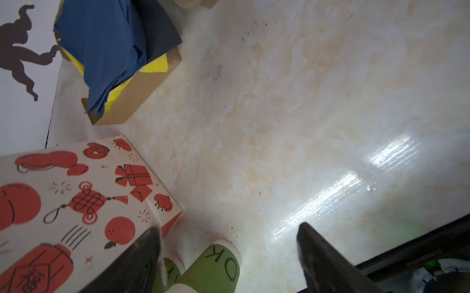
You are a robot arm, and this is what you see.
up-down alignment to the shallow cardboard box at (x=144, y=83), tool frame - 1.6 in up.
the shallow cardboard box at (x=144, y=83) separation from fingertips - 10.4 in.
